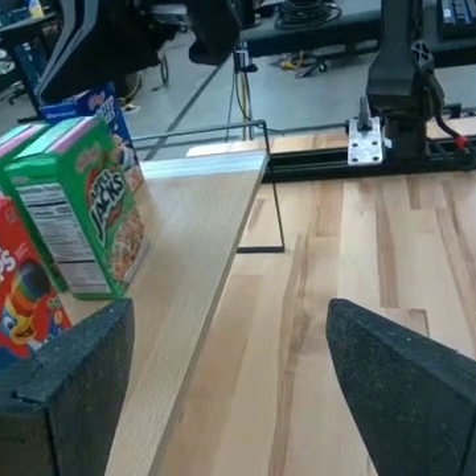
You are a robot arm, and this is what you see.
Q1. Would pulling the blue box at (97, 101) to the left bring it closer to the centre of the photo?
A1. no

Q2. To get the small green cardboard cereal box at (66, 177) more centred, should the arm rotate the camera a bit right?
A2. no

